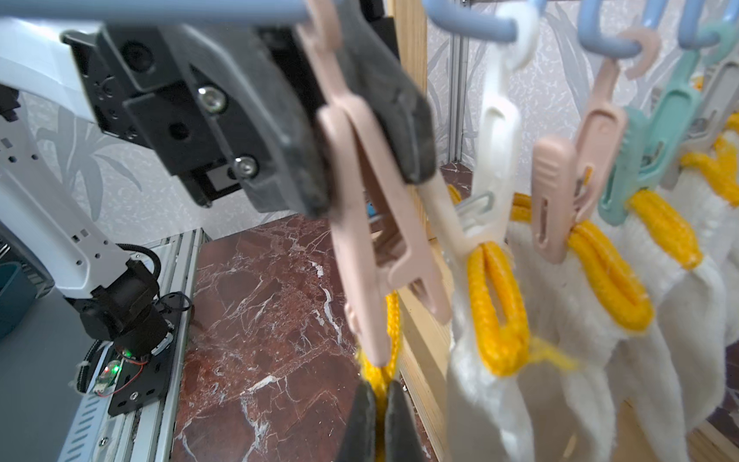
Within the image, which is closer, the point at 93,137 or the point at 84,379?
the point at 84,379

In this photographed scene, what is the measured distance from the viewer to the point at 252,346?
0.463 m

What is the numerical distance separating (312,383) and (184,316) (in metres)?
0.277

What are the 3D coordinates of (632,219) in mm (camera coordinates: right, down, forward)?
(110, -5, 119)

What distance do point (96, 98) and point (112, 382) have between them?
0.428 metres

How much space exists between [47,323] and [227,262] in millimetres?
315

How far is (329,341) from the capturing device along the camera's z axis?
45.1cm

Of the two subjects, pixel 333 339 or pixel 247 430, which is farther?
pixel 333 339

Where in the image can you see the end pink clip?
(358, 216)

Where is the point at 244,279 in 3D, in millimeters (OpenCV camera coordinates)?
(-242, 88, 581)

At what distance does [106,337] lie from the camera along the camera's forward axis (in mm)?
409

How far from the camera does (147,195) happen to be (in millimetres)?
668

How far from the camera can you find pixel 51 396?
44.3 cm

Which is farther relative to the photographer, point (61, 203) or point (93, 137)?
point (93, 137)

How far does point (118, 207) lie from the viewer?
660mm

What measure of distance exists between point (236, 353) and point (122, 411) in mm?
146

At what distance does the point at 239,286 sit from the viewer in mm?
569

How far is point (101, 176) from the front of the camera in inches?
24.48
